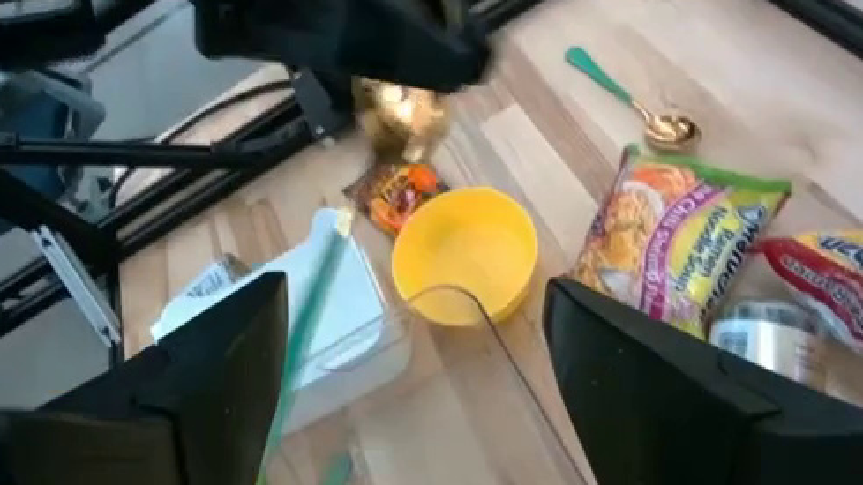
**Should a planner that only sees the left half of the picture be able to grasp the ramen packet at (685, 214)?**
no

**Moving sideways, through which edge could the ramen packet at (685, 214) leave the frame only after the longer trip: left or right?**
left

